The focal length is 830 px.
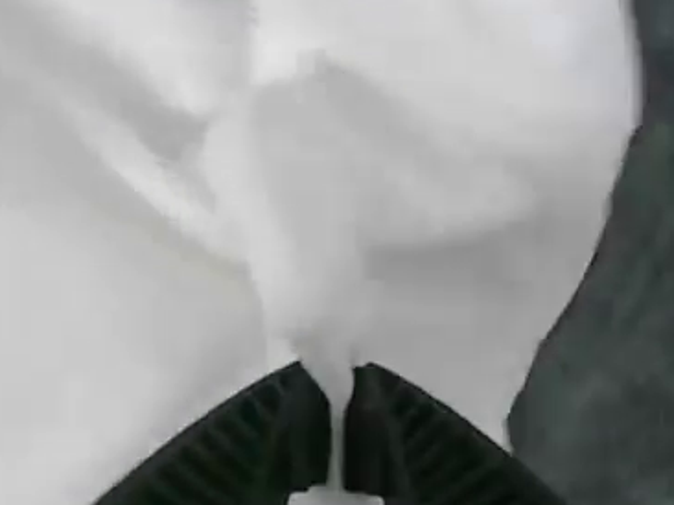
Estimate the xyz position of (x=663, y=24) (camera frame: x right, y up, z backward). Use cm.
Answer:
(6.0, 4.2, -15.1)

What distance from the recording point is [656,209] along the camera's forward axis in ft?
0.528

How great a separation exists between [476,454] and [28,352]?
0.297ft

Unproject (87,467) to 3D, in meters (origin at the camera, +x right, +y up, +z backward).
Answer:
(-0.047, -0.041, -0.162)

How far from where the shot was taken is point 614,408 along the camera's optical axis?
17.3cm

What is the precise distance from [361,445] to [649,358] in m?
0.076

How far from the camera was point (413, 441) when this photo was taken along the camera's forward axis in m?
0.112

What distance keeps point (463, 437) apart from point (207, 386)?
6.2 centimetres

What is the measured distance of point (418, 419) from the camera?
0.117 metres

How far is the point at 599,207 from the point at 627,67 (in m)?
0.026

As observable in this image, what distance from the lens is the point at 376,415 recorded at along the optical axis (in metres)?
0.120

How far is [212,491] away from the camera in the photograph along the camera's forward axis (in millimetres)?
101

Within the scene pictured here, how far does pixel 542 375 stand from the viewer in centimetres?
16.9

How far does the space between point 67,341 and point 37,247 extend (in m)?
0.018

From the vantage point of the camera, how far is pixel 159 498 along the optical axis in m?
0.099

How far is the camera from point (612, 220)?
161 millimetres

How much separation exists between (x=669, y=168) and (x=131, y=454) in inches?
4.59

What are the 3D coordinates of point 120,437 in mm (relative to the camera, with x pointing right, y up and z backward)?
(-41, -35, -161)
